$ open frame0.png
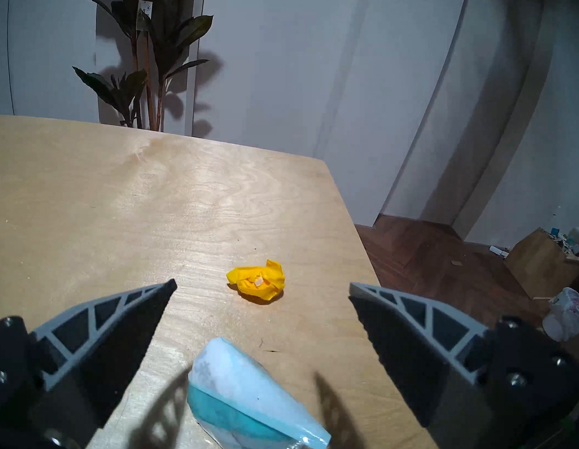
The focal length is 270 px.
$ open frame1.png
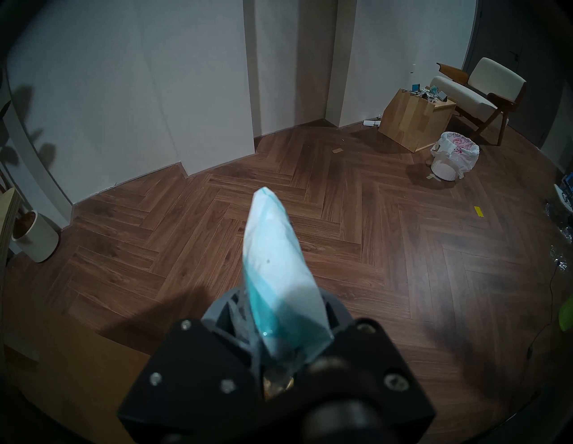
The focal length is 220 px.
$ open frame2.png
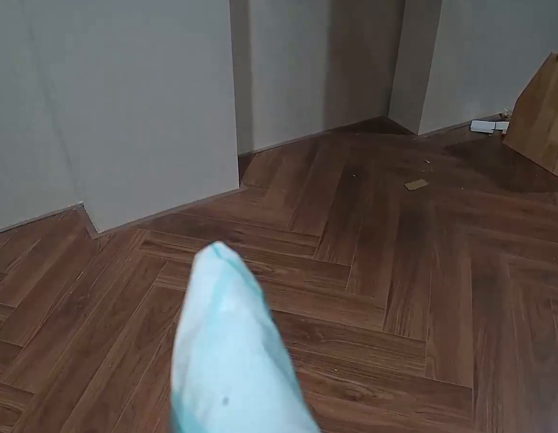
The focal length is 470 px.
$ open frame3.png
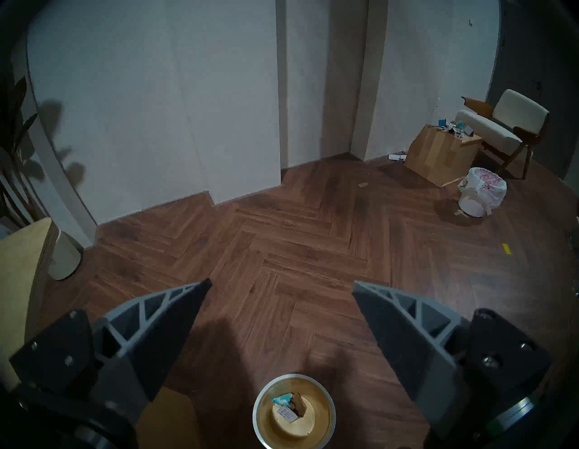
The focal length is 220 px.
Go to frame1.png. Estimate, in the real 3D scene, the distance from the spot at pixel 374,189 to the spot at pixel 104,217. 161.2 centimetres
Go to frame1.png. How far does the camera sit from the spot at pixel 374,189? 129.1 centimetres
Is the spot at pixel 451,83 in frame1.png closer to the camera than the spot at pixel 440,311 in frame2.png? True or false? false
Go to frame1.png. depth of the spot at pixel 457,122 204.8 centimetres
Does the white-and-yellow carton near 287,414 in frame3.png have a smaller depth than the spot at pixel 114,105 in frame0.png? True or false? true
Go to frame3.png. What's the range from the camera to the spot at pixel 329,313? 89.2 centimetres
